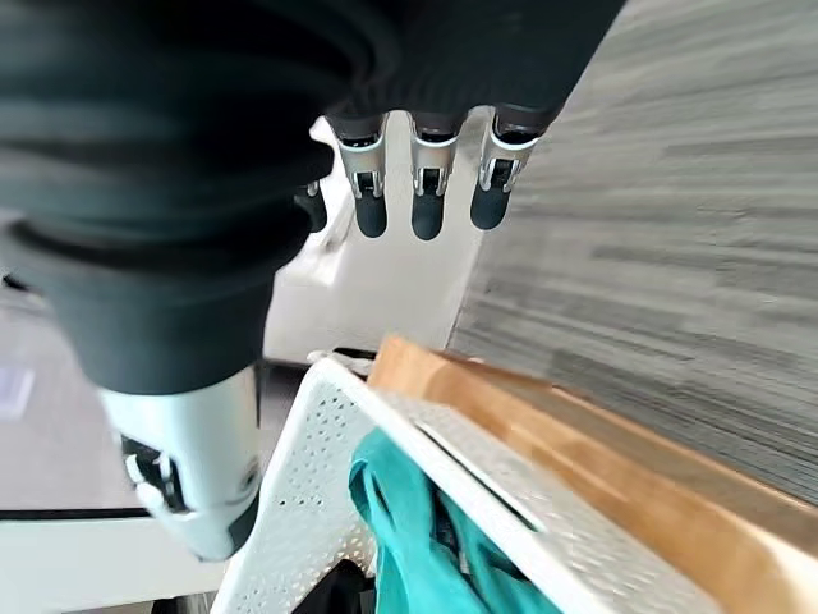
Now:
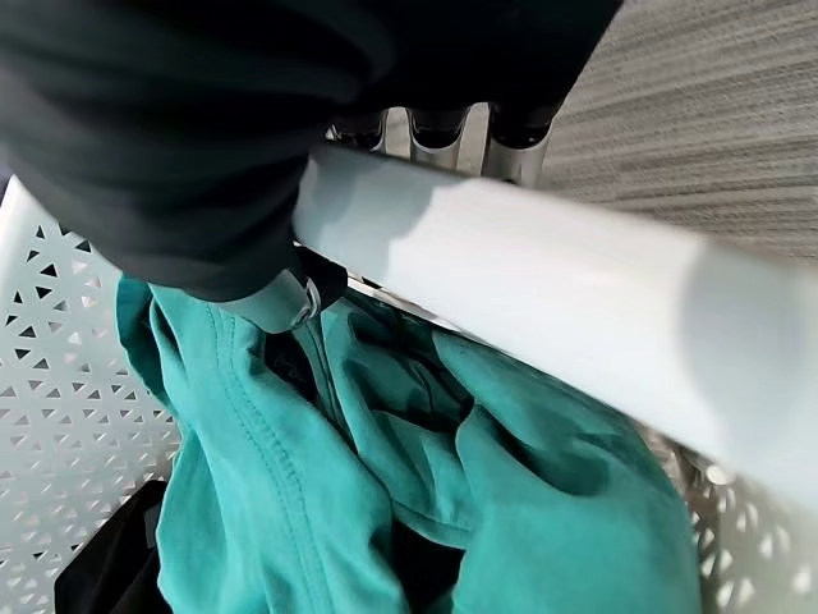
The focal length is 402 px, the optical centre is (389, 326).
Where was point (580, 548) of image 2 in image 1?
out of view
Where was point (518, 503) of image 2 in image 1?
out of view
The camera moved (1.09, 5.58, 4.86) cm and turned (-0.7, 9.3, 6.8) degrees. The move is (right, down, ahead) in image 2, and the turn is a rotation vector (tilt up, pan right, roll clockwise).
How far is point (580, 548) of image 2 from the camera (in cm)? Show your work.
Same point in image 1: out of view, so can't triangulate
Depth by eye ≈ 9.4 cm
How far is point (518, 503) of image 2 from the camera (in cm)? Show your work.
Same point in image 1: out of view, so can't triangulate
Depth by eye ≈ 10.2 cm
